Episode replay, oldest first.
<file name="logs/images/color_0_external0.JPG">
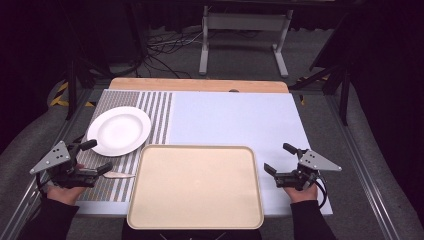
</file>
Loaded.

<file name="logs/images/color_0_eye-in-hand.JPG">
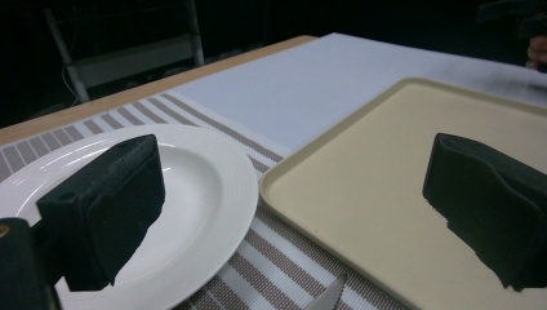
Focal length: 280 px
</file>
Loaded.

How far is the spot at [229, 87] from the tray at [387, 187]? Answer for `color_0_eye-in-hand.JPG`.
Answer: ~30.6 cm
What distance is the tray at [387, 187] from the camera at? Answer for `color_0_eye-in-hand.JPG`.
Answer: 26.7 cm, roughly.
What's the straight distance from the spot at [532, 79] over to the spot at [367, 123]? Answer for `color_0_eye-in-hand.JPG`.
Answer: About 37.0 cm, straight-line.
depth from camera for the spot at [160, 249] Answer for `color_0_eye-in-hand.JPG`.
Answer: 20.8 cm or so.
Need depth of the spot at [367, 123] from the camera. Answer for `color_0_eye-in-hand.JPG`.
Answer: That's 36.4 cm.
